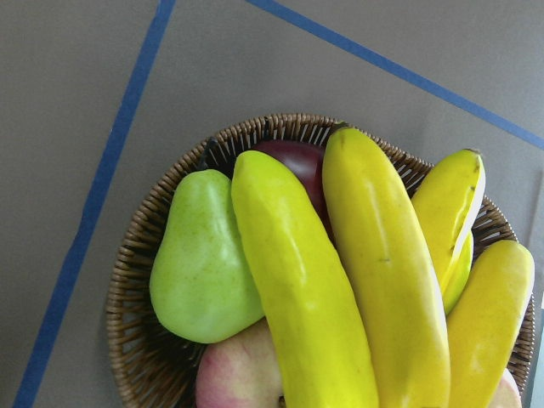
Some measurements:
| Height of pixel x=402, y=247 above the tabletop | 116 mm |
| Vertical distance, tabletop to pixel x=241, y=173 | 77 mm |
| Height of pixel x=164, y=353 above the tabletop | 18 mm |
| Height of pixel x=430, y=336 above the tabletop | 125 mm |
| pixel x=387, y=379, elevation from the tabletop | 119 mm |
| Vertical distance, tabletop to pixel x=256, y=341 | 69 mm |
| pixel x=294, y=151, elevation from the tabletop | 57 mm |
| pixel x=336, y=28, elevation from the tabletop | 0 mm |
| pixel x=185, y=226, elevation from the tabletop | 61 mm |
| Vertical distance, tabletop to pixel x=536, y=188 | 0 mm |
